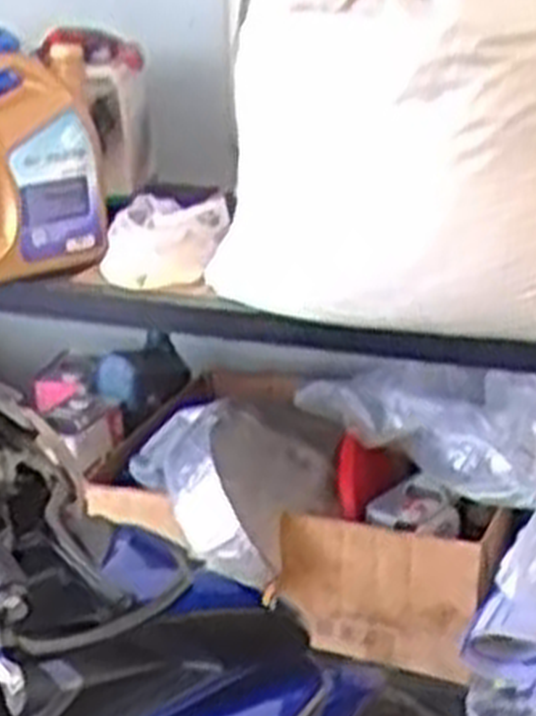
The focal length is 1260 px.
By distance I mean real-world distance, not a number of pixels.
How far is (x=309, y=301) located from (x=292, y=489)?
0.340m

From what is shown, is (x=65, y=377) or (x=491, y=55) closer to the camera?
(x=491, y=55)

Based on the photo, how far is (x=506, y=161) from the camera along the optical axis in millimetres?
1490

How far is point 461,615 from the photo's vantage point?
1.768 meters

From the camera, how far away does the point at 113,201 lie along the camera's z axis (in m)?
2.005

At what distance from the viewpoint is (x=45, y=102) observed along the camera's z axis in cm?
188.0

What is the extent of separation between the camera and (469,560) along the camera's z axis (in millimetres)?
1754

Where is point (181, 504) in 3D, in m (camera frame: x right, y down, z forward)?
(-0.131, 0.221, 1.905)

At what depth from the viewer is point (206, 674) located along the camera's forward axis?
1.229 m

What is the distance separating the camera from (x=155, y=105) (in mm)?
2474

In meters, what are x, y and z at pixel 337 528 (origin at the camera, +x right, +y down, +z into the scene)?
(0.102, 0.253, 1.853)

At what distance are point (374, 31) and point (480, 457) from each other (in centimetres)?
61.8

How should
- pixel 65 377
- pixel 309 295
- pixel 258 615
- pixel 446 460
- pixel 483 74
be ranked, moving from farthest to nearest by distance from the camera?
pixel 65 377 → pixel 446 460 → pixel 309 295 → pixel 483 74 → pixel 258 615

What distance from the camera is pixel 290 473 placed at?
193.8 centimetres

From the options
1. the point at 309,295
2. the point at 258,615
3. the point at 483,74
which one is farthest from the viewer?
the point at 309,295

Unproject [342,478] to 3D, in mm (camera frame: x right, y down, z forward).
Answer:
(118, 192, 1997)

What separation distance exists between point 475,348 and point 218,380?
104.8 cm

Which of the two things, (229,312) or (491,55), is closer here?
(491,55)

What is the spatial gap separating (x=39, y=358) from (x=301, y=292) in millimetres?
1006

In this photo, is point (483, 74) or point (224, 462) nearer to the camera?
point (483, 74)

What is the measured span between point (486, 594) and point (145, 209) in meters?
0.737

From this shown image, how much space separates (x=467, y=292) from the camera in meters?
1.526

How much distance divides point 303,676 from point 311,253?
0.598 meters
